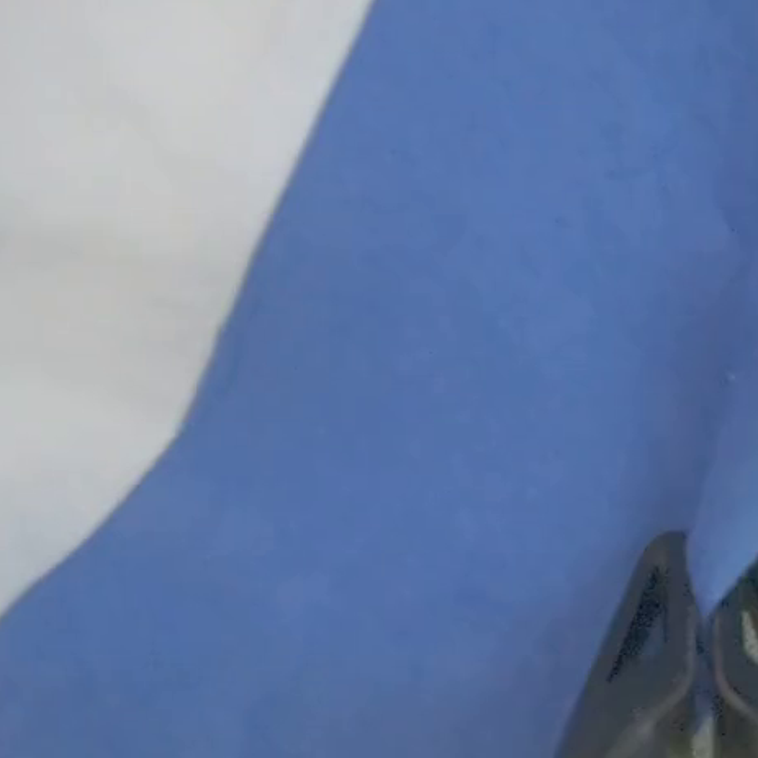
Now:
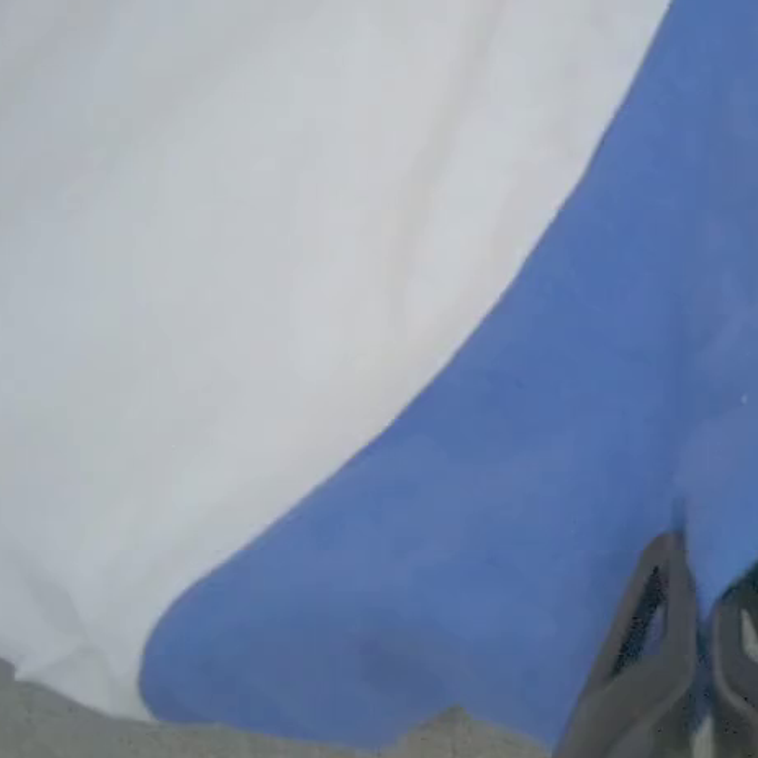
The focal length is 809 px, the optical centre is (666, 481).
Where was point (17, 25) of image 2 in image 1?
out of view
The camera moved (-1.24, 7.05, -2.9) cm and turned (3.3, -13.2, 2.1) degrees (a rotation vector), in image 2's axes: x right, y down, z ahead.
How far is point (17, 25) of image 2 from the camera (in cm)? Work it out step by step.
Same point in image 1: out of view, so can't triangulate
Estimated depth ≈ 18.1 cm
